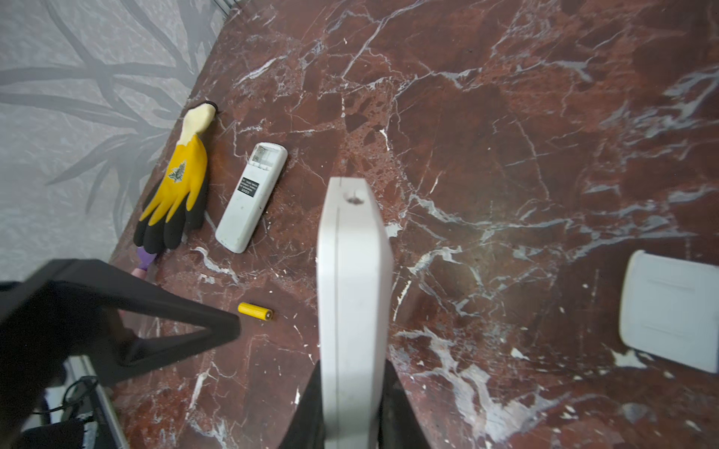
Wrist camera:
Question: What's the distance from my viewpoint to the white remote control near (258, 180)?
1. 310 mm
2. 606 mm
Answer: 1

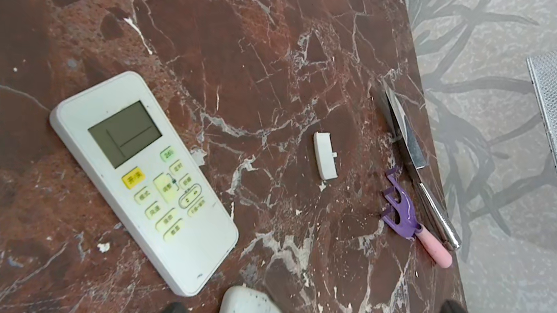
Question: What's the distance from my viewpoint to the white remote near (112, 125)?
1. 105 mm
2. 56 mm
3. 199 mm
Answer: 3

